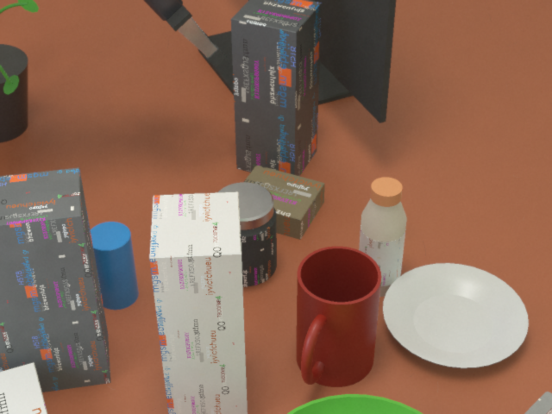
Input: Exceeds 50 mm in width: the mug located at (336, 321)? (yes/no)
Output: Yes.
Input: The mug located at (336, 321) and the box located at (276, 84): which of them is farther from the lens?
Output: The box is the farther one.
